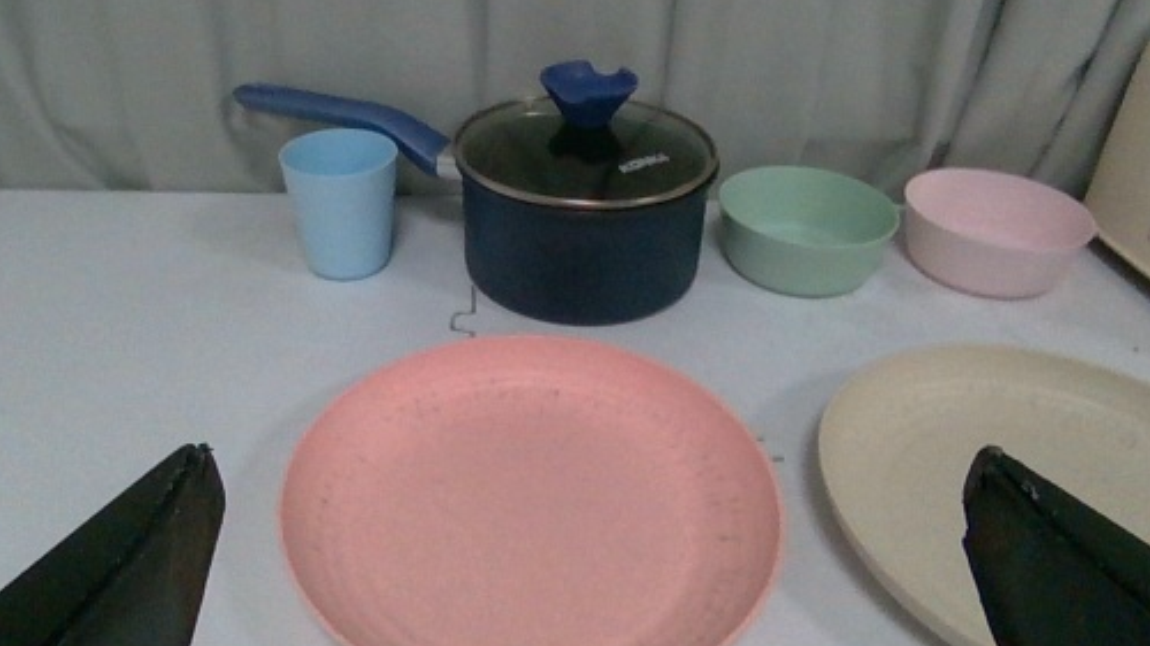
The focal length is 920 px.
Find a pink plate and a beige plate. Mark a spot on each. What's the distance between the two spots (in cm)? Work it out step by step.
Pink plate: pixel (532, 518), depth ~ 44.4 cm
Beige plate: pixel (985, 410), depth ~ 48.7 cm
Gap across the image ~ 24.8 cm
Depth gap = 48.7 - 44.4 = 4.3 cm
Straight-line distance = sqrt(gap across the image**2 + depth gap**2) = sqrt(24.8**2 + 4.3**2) = 25.2 cm
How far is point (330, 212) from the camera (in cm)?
59.0
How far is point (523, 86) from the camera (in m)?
0.646
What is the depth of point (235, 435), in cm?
49.6
